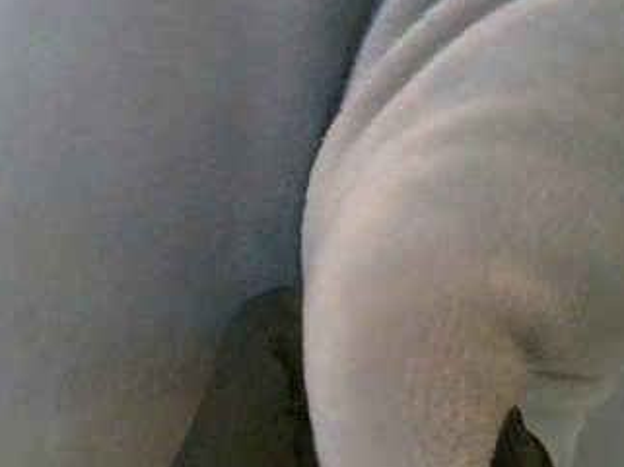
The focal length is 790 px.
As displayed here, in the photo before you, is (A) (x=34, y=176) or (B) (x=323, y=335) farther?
(A) (x=34, y=176)

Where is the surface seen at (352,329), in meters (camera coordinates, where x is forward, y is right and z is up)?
(0.063, 0.003, -0.008)

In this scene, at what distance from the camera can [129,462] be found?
90 millimetres

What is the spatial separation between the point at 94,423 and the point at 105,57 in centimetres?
4.3

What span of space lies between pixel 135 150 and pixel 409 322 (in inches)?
1.80

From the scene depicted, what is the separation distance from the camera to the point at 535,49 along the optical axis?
0.257 ft

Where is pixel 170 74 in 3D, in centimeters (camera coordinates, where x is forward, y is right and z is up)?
(9.4, -1.7, 1.9)

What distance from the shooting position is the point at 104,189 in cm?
9.3

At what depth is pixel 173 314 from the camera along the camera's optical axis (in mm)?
94

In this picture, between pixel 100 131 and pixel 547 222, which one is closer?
pixel 547 222

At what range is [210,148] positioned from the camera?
9.5cm

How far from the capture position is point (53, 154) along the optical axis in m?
0.09

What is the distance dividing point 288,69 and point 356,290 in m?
0.04

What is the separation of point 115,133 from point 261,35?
0.02 metres

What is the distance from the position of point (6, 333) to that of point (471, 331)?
0.180 feet

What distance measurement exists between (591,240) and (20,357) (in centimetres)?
6.3

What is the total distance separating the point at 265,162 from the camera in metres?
0.10

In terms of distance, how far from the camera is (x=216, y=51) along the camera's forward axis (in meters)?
0.10

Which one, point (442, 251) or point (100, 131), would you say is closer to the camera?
point (442, 251)

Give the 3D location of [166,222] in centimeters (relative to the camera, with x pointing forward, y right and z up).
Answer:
(9.4, -1.7, 0.1)

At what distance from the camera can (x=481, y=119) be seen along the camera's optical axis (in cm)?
7.4
